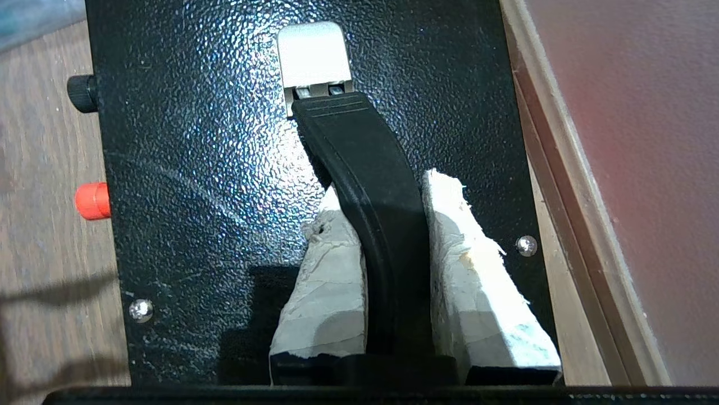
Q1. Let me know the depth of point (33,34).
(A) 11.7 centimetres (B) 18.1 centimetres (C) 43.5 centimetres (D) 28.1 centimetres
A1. (C) 43.5 centimetres

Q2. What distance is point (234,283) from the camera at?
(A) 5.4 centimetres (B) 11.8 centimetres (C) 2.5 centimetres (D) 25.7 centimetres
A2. (B) 11.8 centimetres

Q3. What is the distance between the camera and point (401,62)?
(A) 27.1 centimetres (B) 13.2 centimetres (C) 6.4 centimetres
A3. (B) 13.2 centimetres

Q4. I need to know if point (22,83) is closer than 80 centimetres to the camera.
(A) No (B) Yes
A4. (B) Yes

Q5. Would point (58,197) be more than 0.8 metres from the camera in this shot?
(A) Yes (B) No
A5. (B) No

